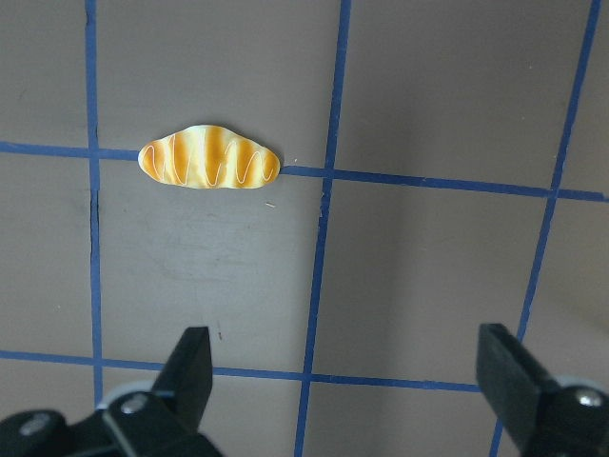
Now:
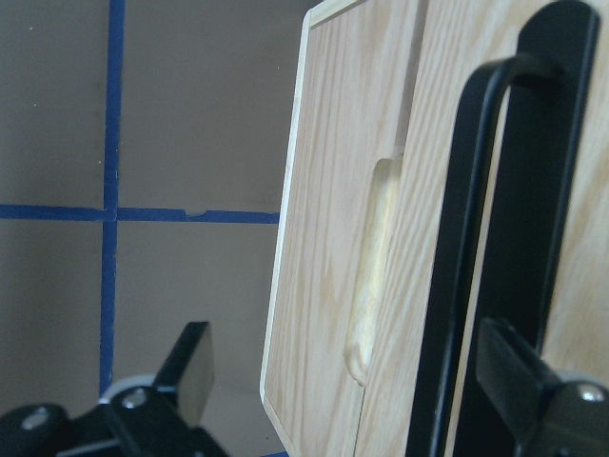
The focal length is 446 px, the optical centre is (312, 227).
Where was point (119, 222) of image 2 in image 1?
[558, 199]
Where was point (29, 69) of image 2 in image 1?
[524, 94]
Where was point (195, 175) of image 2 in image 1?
out of view
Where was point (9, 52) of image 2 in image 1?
[515, 85]
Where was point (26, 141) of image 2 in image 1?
[513, 142]
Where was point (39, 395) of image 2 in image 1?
[485, 313]
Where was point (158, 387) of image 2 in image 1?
on the gripper
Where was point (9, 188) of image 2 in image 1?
[498, 173]
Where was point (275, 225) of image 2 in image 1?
out of view
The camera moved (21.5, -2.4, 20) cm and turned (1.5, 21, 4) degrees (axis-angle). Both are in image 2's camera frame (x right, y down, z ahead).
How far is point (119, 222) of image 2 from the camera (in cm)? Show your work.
In image 1: (558, 199)
Lens distortion: small
Corrected for the turn = (558, 199) rotated by (-1.5, -21, -4) degrees = (372, 204)
Disparity in x = 372 − 119 = 253 px
Pixels from centre = 372 − 312 = 60 px
Depth = (focal length × move right − pixels from centre × move ahead) / disparity = (446 × 21.5 − 60 × 20) / 253 = (9589 − 1200) / 253 = 8389 / 253 = 33.2 cm
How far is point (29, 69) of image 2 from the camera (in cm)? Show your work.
In image 1: (524, 94)
Lens distortion: small
Corrected for the turn = (524, 94) rotated by (-1.5, -21, -4) degrees = (338, 111)
Disparity in x = 338 − 29 = 309 px
Pixels from centre = 338 − 312 = 26 px
Depth = (focal length × move right − pixels from centre × move ahead) / disparity = (446 × 21.5 − 26 × 20) / 309 = (9589 − 520) / 309 = 9069 / 309 = 29.3 cm
